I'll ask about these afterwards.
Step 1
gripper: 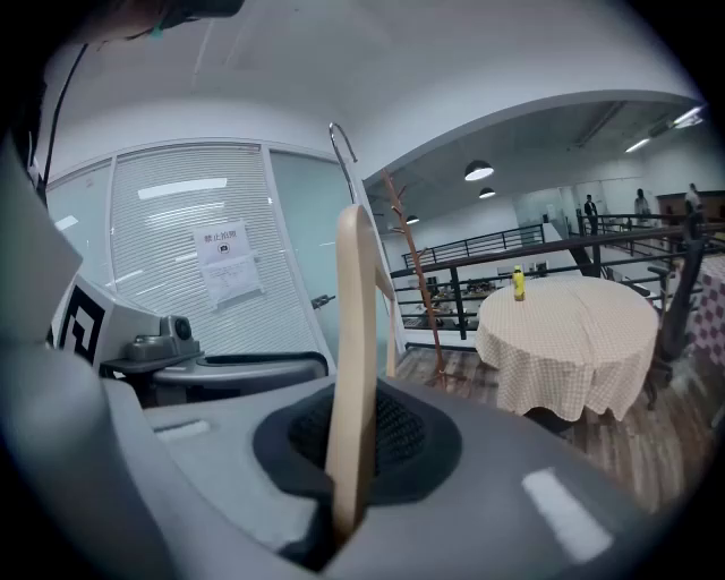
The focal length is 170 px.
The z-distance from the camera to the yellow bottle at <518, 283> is 0.80 m.
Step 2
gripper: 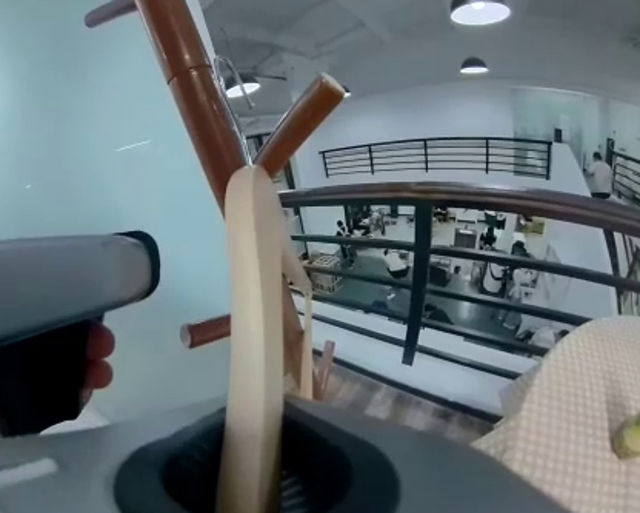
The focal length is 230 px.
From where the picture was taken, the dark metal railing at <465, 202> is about 0.77 m away.
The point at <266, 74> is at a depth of 3.52 m.
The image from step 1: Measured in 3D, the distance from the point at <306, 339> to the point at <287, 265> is 0.57 m.
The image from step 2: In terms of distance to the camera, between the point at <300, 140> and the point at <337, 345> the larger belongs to the point at <337, 345>.
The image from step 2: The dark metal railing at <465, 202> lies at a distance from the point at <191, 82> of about 0.87 m.
